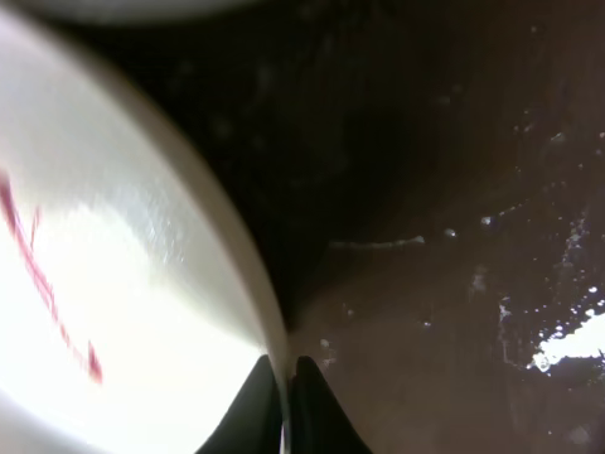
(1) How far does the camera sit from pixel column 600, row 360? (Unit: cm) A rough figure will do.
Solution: Roughly 9 centimetres.
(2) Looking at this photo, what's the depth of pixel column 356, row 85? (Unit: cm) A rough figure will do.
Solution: Roughly 8 centimetres from the viewpoint.
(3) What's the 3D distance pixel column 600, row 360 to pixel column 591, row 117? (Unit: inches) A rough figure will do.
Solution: roughly 2 inches
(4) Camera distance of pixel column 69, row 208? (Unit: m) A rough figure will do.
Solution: I'd estimate 0.11 metres.
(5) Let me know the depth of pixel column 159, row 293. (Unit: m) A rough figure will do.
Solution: Close to 0.12 metres.
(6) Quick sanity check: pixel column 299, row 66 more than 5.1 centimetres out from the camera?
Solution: Yes.
